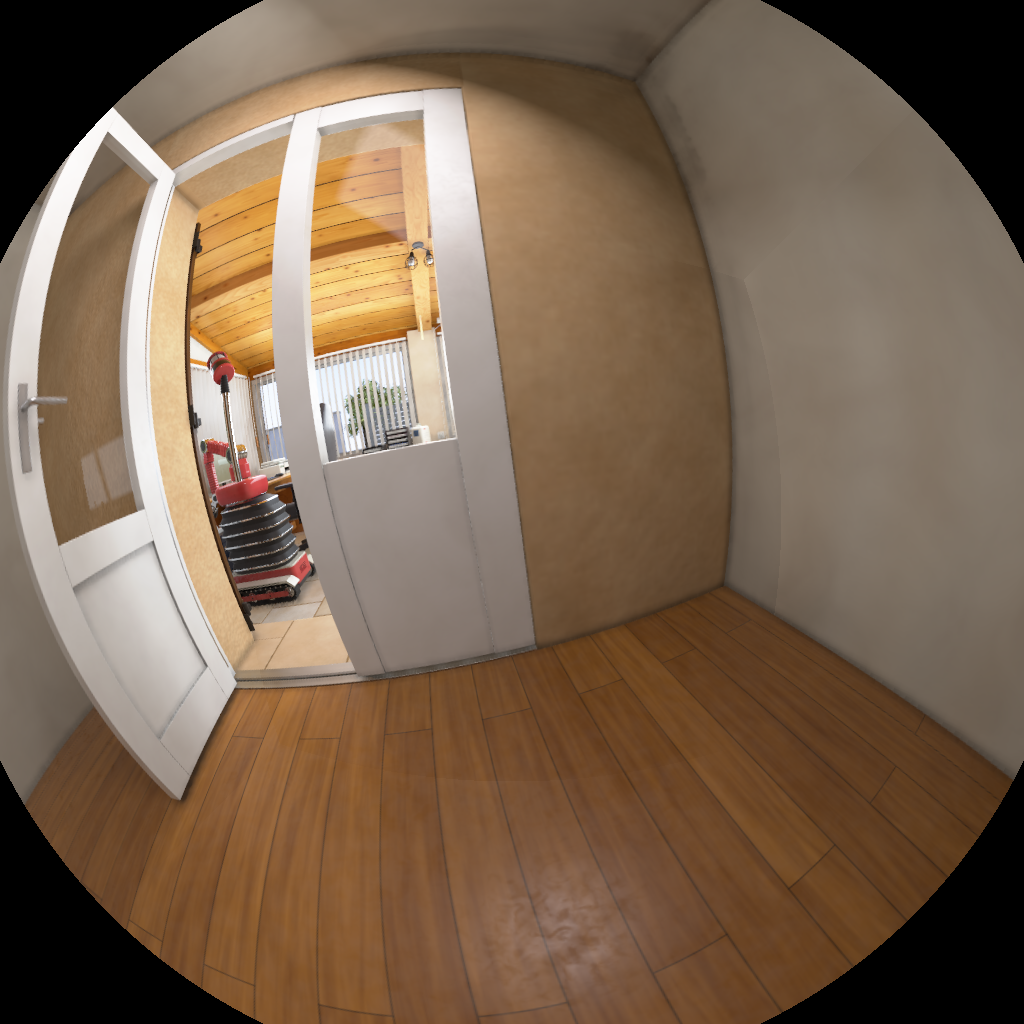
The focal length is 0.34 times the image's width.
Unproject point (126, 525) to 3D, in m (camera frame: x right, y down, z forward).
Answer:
(-1.077, 0.038, 0.516)

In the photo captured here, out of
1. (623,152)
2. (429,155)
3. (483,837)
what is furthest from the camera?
(623,152)

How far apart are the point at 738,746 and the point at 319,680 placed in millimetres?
1286

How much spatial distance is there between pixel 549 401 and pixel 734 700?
980 millimetres

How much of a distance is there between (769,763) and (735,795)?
0.404 feet

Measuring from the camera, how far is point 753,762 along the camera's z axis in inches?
19.45

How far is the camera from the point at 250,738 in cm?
67.6

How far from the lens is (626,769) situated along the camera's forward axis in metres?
0.59

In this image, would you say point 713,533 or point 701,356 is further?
point 713,533

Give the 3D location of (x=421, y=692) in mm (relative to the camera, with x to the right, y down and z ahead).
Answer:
(-280, 558, 936)

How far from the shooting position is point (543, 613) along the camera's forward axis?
1.07 m

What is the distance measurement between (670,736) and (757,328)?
124.7 centimetres

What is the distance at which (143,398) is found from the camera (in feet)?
1.93

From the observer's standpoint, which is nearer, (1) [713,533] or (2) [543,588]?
(2) [543,588]

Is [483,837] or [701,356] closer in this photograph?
[483,837]

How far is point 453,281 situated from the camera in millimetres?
778

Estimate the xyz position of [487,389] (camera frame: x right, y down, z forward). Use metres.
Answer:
(-0.065, -0.327, 0.875)

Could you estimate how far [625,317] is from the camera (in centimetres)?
89.8

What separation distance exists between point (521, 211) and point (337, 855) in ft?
5.60

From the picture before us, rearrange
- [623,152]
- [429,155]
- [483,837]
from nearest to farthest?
[483,837] < [429,155] < [623,152]

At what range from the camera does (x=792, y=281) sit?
0.61 metres

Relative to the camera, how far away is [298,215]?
60.3cm

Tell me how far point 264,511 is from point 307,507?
55.36 inches
